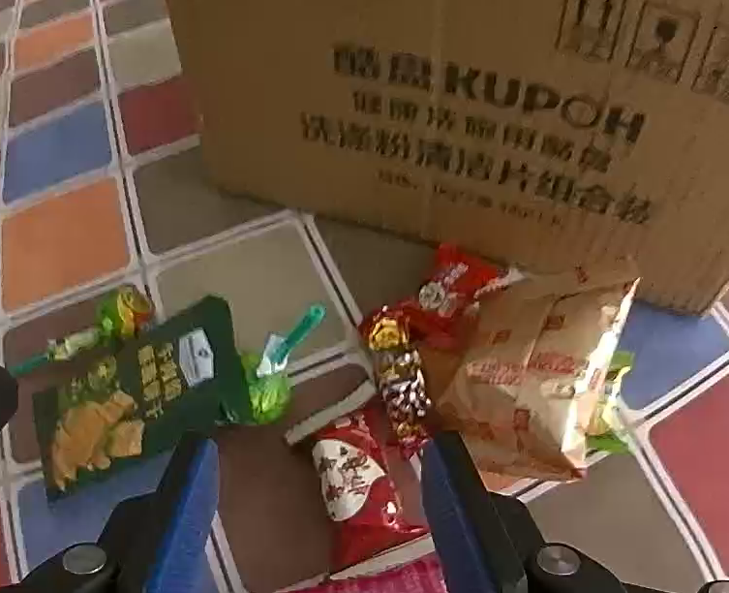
Please determine whether the spot at pixel (221, 287) is closer to the camera than the spot at pixel (634, 62). Answer yes or no. no
Distance, the spot at pixel (634, 62) to the spot at pixel (221, 287)? roughly 17.7 cm
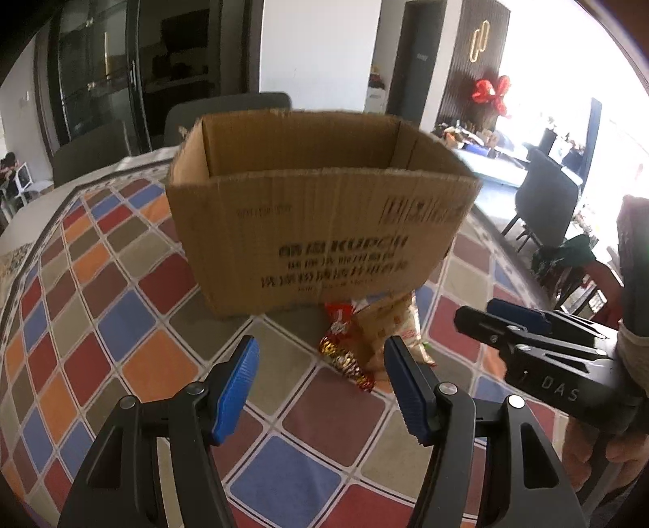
Please determine whether the spot at pixel (497, 165) is closer to the camera than the spot at pixel (420, 306). Answer yes or no. no
Distance, the spot at pixel (453, 160) to the spot at pixel (497, 165)? roughly 279.5 cm
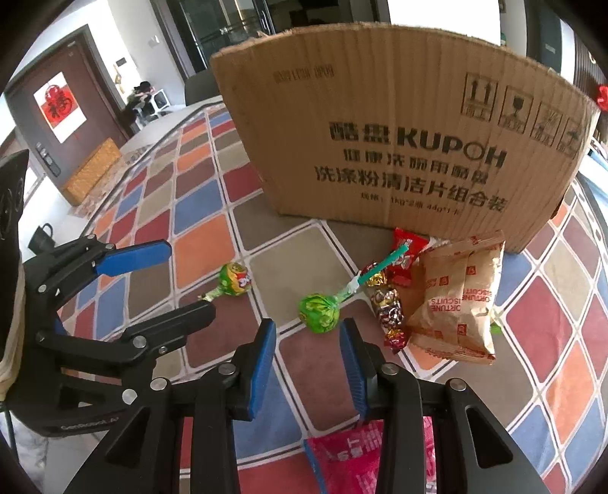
Please determine whether the spot at pixel (123, 250) is closer to the camera than the spot at pixel (477, 322). Answer yes or no. no
Distance, the spot at pixel (205, 192) to the spot at pixel (401, 89)? roughly 25.3 cm
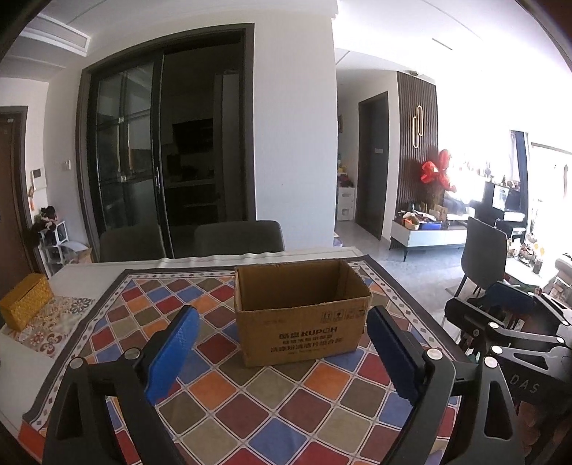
Please determine whether the spot at pixel (356, 156) is closer to the camera than the spot at pixel (253, 174). Answer yes or no. no
Distance, the spot at pixel (446, 297) to the spot at pixel (147, 242)? roughly 234.0 cm
